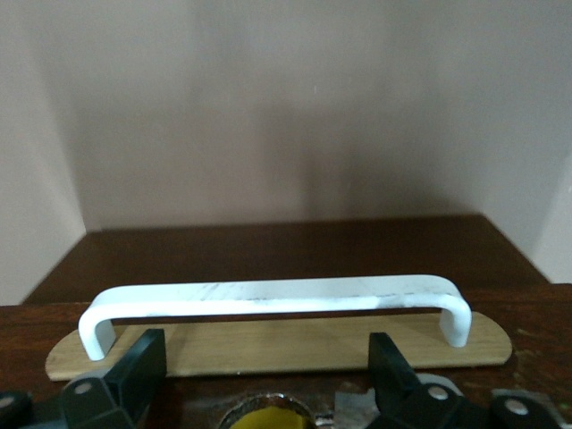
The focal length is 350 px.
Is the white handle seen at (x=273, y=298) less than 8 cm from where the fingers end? Yes.
